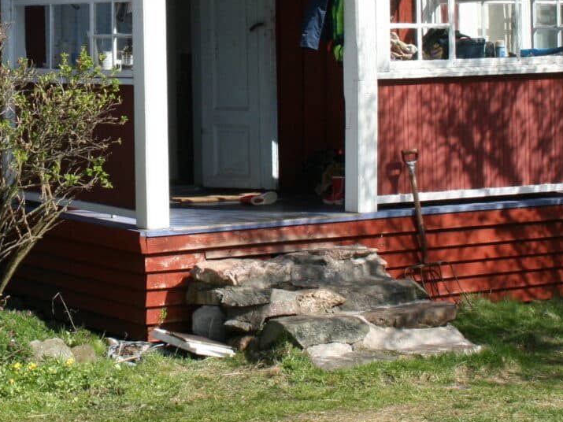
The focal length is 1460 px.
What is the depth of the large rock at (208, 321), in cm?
888.3
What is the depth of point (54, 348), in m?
8.500
